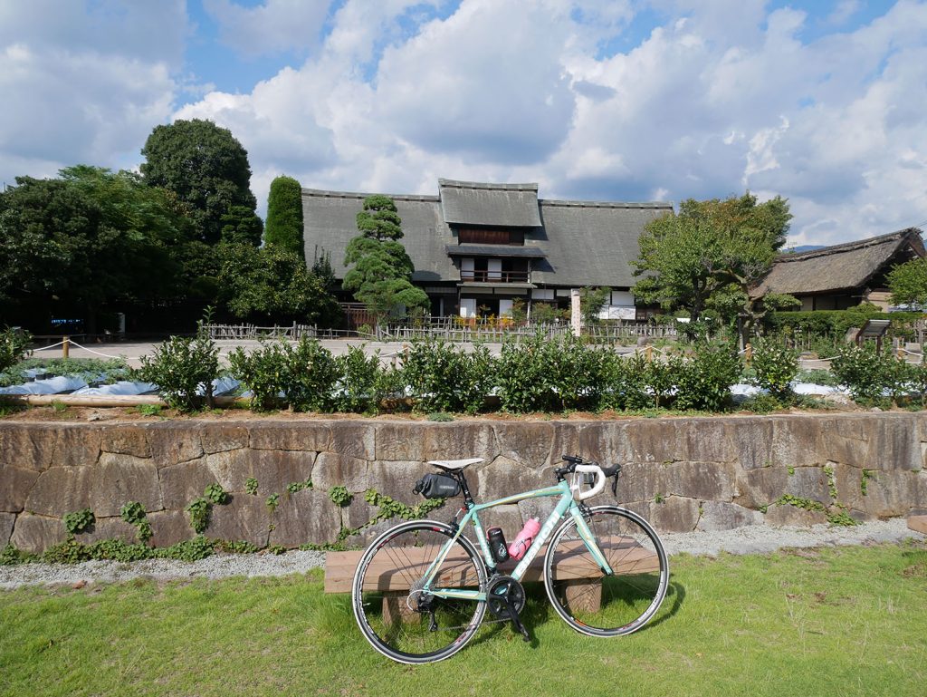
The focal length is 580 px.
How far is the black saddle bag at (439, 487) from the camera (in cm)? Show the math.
Edge pixels: (414, 487), (460, 490)
Physical size ≈ 24.7 cm
Apparent size = √((460 − 414)² + (490 − 487)²) = 46 px
Distance from the camera = focal length × physical size ÷ apparent size = 580 × 24.7 ÷ 46 = 311.4 cm
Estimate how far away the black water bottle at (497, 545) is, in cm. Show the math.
Edge pixels: (492, 527), (503, 563)
Physical size ≈ 20.5 cm
Apparent size = √((503 − 492)² + (563 − 527)²) = 38 px
Distance from the camera = focal length × physical size ÷ apparent size = 580 × 20.5 ÷ 38 = 312.9 cm
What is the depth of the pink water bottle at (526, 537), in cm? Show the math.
Edge pixels: (538, 518), (511, 558)
Physical size ≈ 27.0 cm
Apparent size = √((538 − 511)² + (558 − 518)²) = 48 px
Distance from the camera = focal length × physical size ÷ apparent size = 580 × 27.0 ÷ 48 = 326.2 cm
